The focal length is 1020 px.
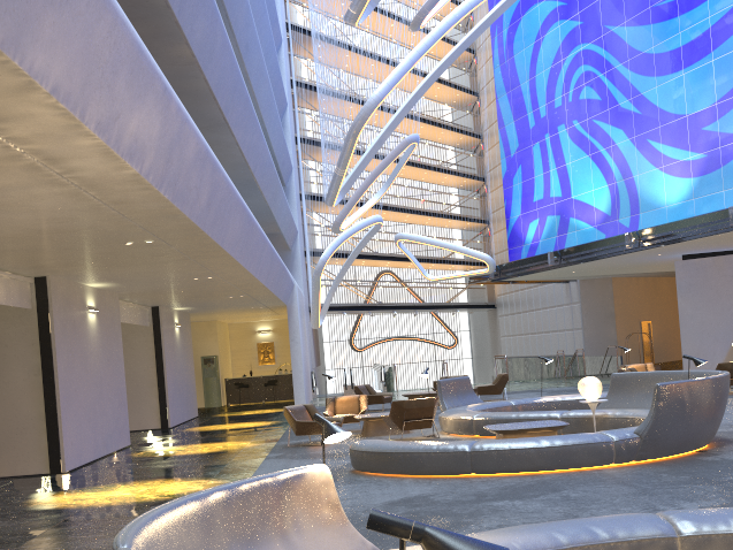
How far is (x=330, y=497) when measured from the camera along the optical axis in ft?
20.2

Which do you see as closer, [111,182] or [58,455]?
[111,182]

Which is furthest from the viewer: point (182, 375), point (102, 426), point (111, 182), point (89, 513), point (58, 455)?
point (182, 375)

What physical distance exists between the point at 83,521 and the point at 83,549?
75.3 inches

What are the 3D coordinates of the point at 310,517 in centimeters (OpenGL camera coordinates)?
(-34, -145, -600)

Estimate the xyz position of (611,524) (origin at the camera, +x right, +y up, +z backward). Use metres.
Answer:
(1.59, -1.62, -6.60)

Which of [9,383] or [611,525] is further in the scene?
[9,383]

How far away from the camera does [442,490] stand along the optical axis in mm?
11629

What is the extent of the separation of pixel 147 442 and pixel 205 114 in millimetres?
7724

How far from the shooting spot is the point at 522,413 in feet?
56.8

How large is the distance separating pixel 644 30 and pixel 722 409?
900 inches

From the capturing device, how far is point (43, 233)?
1246cm

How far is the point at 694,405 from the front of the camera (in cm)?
1302

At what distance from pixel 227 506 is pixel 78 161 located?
4.19 metres

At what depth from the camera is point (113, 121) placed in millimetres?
8000

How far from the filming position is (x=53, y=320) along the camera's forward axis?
57.2 ft

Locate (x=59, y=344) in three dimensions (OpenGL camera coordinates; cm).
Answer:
(-539, -121, -1762)

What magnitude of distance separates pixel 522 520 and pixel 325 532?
3731mm

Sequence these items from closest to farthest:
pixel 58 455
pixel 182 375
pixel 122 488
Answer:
pixel 122 488, pixel 58 455, pixel 182 375

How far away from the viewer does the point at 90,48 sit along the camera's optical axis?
693 cm

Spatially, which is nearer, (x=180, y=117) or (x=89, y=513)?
(x=180, y=117)

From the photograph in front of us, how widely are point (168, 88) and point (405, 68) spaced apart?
17.4 m

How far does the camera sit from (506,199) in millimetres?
43682
